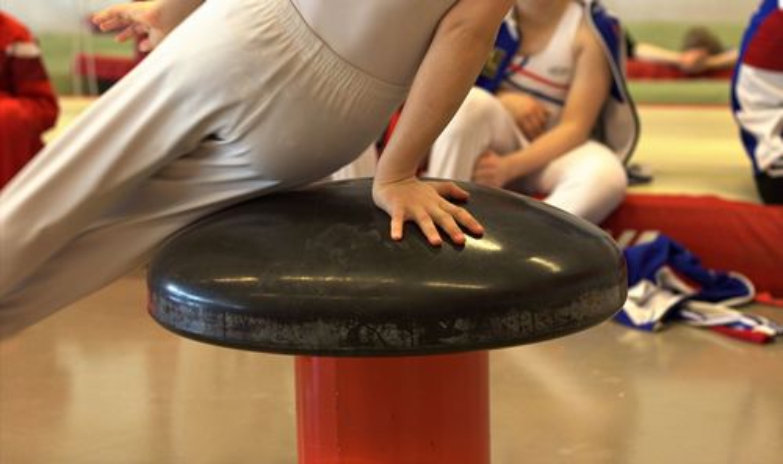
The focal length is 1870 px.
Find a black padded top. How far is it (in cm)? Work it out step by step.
Location: (382, 278)
Opposite edges: (147, 278), (622, 273)
Size in pixels = √((622 − 147)² + (278 − 273)²) = 475 px
Real size ≈ 60.0 cm
Distance from the camera = focal length × real size / size in pixels = 1870 × 60.0 / 475 = 236.2 cm
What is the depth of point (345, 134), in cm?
249.5
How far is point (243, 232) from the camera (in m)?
2.44
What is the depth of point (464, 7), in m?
2.44
